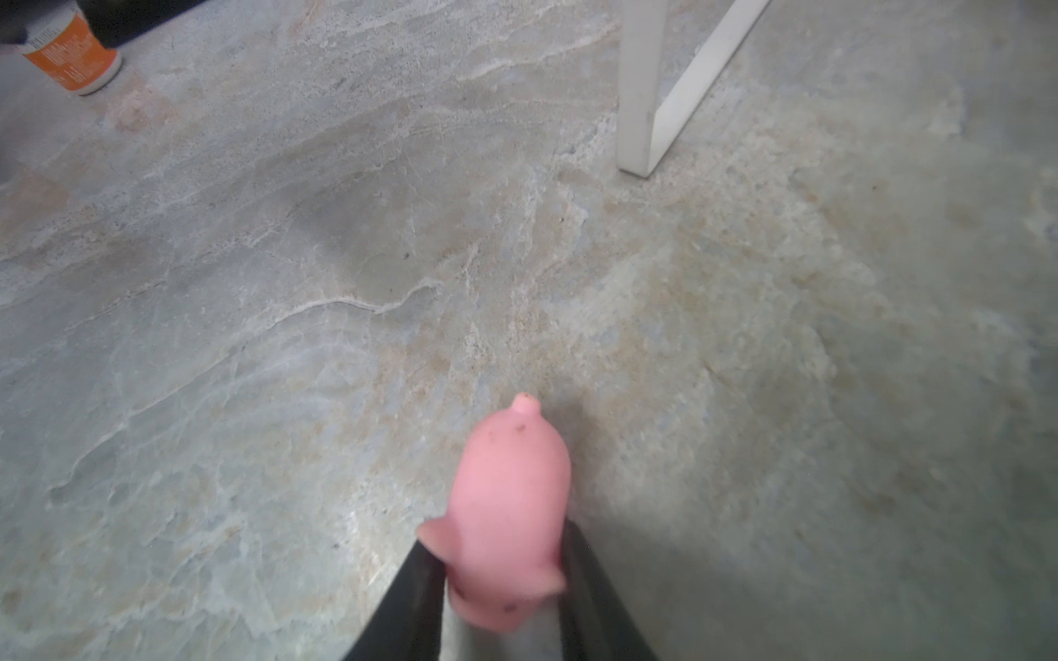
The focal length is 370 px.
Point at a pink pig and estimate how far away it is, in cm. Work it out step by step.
Location: (494, 540)
Edge pixels: (445, 564), (570, 472)
Size in pixels = sqrt((570 - 445)^2 + (564 - 472)^2) = 155 px
Actual size ≈ 3.3 cm
Distance from the camera = focal length * actual size / size in pixels = 370 * 3.3 / 155 = 7.9 cm
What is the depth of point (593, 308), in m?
0.122
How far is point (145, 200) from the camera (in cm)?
20.2
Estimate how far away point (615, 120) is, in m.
0.148
